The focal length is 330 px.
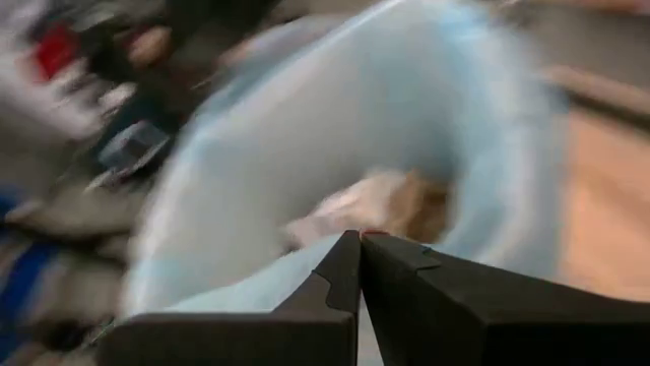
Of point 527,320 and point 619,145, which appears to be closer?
point 527,320

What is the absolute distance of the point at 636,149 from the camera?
33.7 centimetres

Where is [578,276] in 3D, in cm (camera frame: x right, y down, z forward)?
(24.3, 8.7, 31.2)

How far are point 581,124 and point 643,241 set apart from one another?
0.494 feet

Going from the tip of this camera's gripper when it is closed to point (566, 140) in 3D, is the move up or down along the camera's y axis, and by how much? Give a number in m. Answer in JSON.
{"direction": "up", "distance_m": 0.072}

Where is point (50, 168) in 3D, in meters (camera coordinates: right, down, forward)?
(-2.551, -0.163, 3.000)

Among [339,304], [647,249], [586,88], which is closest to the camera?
[339,304]

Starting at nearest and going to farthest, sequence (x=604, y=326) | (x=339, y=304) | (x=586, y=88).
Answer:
(x=604, y=326) → (x=339, y=304) → (x=586, y=88)

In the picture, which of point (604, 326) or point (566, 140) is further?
point (566, 140)

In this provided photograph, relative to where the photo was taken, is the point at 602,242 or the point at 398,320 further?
the point at 602,242

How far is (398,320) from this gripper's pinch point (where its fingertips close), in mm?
43

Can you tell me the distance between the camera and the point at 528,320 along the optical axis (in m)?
0.04

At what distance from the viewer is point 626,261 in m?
0.30

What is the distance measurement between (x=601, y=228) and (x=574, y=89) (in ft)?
0.60

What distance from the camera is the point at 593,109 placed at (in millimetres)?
378

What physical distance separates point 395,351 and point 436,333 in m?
0.02

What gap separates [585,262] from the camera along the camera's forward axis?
0.31 metres

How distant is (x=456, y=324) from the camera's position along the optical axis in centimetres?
4.2

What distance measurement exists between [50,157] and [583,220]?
3.88 meters

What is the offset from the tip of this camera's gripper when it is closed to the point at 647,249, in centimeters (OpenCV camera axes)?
(27.9, 3.9, 18.3)

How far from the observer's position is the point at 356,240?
9.4cm

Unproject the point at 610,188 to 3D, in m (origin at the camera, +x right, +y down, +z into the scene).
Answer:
(0.292, 0.003, 0.332)

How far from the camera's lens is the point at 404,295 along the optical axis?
67mm

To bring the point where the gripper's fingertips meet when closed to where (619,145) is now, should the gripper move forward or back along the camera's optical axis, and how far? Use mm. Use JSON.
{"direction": "forward", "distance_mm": 238}

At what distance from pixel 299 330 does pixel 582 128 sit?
466mm

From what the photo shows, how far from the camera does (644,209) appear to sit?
12.12 inches

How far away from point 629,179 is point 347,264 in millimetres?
392
